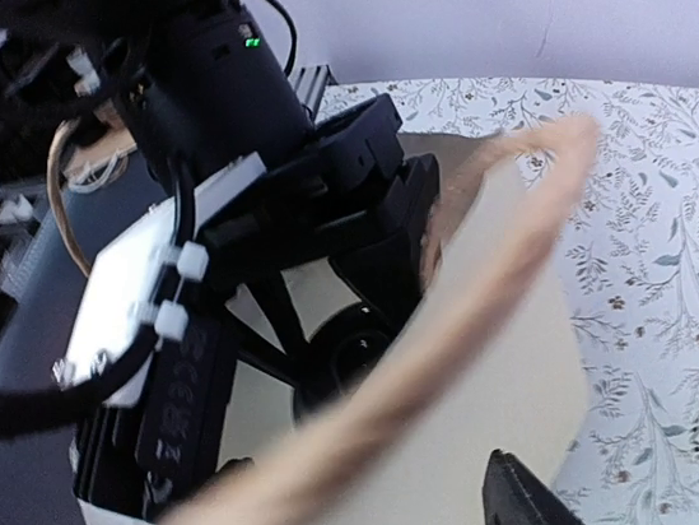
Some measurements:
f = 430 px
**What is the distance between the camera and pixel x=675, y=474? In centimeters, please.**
27.9cm

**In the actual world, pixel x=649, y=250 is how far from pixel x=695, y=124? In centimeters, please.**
27.9cm

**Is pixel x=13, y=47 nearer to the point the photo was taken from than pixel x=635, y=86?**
no

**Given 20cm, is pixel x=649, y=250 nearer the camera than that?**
no

